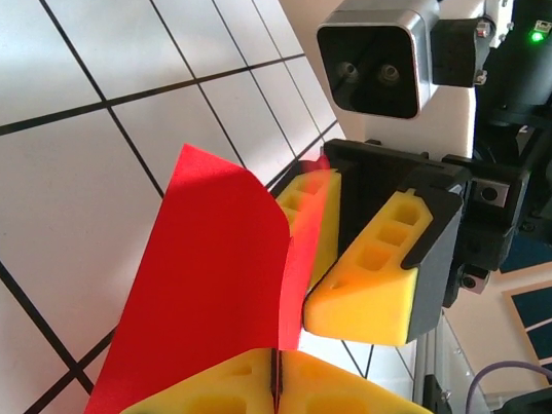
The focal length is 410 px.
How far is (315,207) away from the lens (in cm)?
16.2

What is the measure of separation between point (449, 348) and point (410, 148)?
58.0 centimetres

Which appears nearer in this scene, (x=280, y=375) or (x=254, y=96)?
(x=280, y=375)

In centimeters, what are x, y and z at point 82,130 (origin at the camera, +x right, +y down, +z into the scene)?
(-9.9, -3.9, 20.7)

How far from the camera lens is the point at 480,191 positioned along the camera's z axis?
177mm

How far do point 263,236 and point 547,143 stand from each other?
17.8cm

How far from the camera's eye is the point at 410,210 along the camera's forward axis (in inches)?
6.18

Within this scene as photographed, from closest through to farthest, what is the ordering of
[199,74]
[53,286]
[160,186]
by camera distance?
[53,286], [160,186], [199,74]

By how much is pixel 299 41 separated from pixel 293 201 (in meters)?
0.49

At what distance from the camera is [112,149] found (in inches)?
8.66

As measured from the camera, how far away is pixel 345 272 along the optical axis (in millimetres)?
141

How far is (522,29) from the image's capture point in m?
0.19

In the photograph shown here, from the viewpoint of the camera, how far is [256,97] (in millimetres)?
391

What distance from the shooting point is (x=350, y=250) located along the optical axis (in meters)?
0.15

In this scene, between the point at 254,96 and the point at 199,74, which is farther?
the point at 254,96

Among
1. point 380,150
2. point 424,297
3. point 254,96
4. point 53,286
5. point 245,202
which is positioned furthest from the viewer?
point 254,96

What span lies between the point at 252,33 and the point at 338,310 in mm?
374

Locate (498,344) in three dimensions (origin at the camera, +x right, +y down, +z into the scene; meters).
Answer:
(0.392, 0.243, 0.708)

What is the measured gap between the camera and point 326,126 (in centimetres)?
53.1

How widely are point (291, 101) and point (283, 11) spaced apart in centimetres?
16.6

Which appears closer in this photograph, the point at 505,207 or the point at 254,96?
the point at 505,207

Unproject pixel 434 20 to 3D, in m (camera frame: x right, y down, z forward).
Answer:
(0.056, -0.066, 0.146)

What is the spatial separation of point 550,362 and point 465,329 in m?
0.15
